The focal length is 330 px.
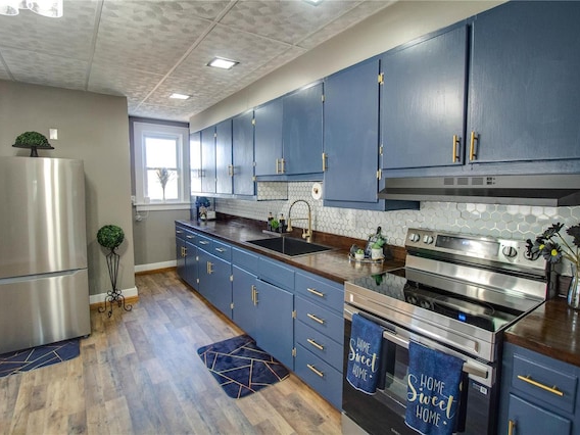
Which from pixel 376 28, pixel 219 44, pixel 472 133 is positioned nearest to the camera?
pixel 472 133

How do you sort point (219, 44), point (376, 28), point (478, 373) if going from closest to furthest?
1. point (478, 373)
2. point (376, 28)
3. point (219, 44)

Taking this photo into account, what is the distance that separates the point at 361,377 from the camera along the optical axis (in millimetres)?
1731

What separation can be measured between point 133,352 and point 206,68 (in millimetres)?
2643

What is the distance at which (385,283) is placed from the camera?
6.07ft

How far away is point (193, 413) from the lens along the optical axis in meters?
2.15

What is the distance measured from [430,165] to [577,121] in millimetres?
626

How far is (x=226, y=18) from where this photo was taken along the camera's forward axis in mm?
2160

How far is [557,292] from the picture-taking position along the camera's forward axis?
5.20 ft

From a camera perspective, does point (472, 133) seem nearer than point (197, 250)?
Yes

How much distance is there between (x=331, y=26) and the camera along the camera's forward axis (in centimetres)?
230

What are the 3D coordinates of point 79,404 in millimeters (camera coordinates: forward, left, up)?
(2244, 1423, -1264)

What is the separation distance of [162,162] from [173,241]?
1.32m

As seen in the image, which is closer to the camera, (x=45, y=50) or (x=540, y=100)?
(x=540, y=100)

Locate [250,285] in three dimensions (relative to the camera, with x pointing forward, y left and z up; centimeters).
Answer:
(296, 35, -60)

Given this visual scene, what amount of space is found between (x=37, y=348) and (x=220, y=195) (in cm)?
236

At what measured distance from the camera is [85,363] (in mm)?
2767

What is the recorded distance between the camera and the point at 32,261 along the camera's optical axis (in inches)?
115

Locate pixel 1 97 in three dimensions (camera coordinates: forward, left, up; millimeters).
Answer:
(3348, 2903, 1207)

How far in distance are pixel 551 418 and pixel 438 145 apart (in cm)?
123

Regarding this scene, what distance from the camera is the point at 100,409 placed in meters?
2.19

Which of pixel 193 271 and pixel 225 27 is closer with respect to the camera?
pixel 225 27

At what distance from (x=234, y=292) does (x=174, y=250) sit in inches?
108
